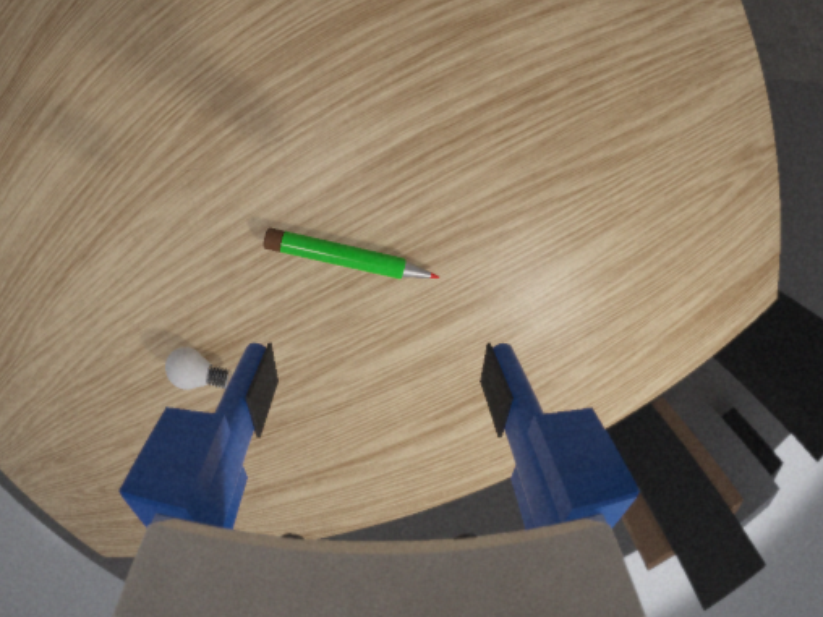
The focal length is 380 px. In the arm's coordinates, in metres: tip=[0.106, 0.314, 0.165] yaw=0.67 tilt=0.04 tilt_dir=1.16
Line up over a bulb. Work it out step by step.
Bulb: at (195, 370)
Where the gripper would land: (374, 268)
Gap right in the image ≈ -0.134 m
Gap up in the image ≈ -0.076 m
Image right, in the arm's axes = (cos(yaw), sin(yaw)) = (cos(0.67), sin(0.67)) = (0.784, 0.621)
Image up, in the arm's axes = (-sin(yaw), cos(yaw)) = (-0.621, 0.784)
Move = gap right × image right + gap up × image up = -0.134 × (0.784, 0.621) + (-0.076) × (-0.621, 0.784) = (-0.058, -0.143) m
Goal = tip + move = (0.106, 0.314) + (-0.058, -0.143) = (0.048, 0.171) m
Distance to move = √((-0.058)² + (-0.143)²) = 0.154 m
Lined up before the move (within 0.02 m)? 0.154 ≥ 0.02, so no
